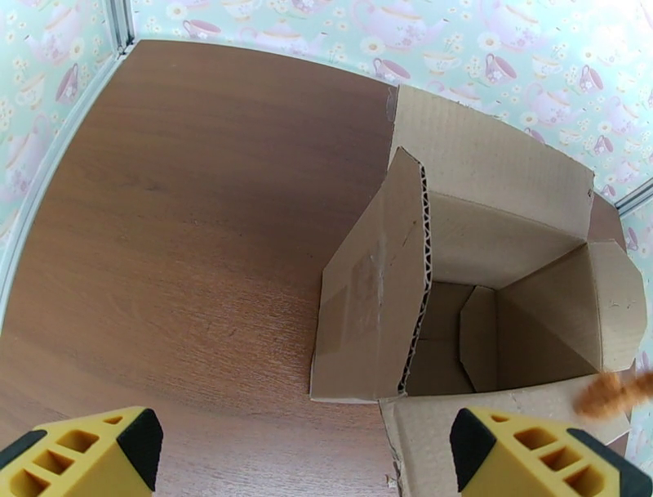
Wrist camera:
What's the camera's distance to the express box at pixel <490, 244>? Report lengths in centimeters.
27.4 cm
Checking: how far is the spot at <370, 70> from my camera right now? Report lengths in centimeters.
50.2 cm
Tell which is farther away: the spot at <438, 301> or the spot at <89, 320>.
the spot at <438, 301>
In this picture, how far from the camera is the spot at <401, 40>? Report lengths in centimeters.
43.2 cm
For this image, determine the depth of the spot at <412, 279>. Report lengths in centimeters.
13.6 cm
What's the camera's distance to the spot at <110, 143>? Report lengths in centimeters.
35.1 cm
I want to know how far the spot at <570, 78> is from the camera. Report lengths in centimeters.
38.1 cm
